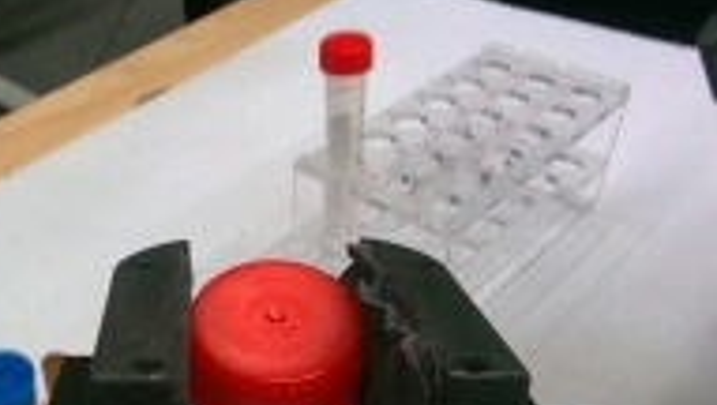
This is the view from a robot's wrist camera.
Give the depth of the surface at x=610, y=46 relative to the camera. Answer in a sentence.
That's 25.0 in.
What's the z-distance of the surface at x=557, y=241 from the camera? Tell me briefly.
17.5 in.
Give the pixel coordinates of a red-capped tube.
x=272, y=350
